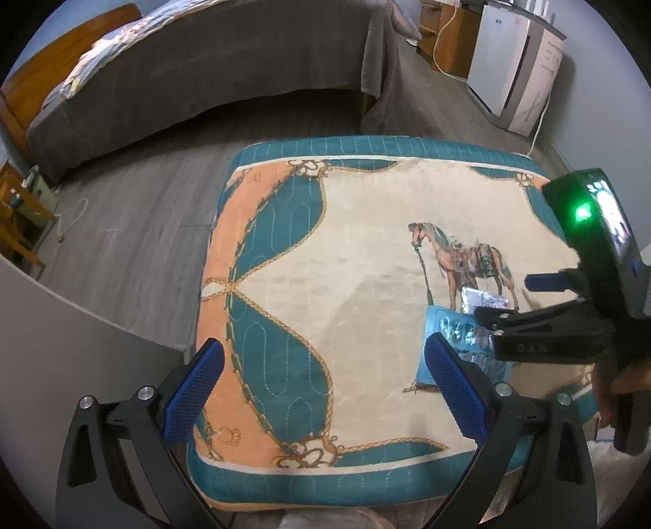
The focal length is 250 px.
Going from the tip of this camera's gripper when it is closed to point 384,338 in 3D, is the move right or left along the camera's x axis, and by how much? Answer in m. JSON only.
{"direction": "right", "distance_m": 0.050}

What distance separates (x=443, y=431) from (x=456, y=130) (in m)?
0.941

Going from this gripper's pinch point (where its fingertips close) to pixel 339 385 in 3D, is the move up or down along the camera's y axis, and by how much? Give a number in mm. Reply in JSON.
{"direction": "down", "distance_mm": 59}

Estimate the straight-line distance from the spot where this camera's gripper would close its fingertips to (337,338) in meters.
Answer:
0.079

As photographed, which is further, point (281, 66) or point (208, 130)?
point (208, 130)

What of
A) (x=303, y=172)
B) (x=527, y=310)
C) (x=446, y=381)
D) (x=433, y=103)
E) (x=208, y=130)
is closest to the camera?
(x=446, y=381)

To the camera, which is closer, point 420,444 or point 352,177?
point 420,444

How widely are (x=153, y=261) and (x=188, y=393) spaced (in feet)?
1.955

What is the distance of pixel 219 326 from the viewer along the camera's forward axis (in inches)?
8.22

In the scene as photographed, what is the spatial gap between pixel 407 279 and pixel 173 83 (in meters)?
0.884

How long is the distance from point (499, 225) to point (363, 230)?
0.175 metres

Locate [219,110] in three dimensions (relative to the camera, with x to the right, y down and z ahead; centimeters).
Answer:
(-44.4, -66.2, 82.2)

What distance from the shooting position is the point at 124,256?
53.6cm

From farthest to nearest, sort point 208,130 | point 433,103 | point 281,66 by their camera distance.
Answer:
1. point 433,103
2. point 208,130
3. point 281,66

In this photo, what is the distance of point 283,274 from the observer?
23.3 centimetres

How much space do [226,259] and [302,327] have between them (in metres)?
0.104

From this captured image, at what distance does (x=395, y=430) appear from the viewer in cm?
16.6

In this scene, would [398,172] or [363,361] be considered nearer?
[363,361]

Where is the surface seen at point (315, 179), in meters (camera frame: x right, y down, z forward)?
(-0.012, -0.105, 0.281)

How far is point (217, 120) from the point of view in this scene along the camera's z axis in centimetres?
78.4

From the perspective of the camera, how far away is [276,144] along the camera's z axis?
307 mm

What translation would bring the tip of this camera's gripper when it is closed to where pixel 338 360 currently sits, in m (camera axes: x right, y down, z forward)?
(0.011, 0.041, 0.066)

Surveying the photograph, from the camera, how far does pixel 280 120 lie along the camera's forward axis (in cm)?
74.6

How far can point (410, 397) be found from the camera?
0.179 meters

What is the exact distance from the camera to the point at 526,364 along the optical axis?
0.588 feet

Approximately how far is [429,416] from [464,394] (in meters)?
0.132

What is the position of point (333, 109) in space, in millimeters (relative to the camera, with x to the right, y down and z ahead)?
(28, -577, 774)
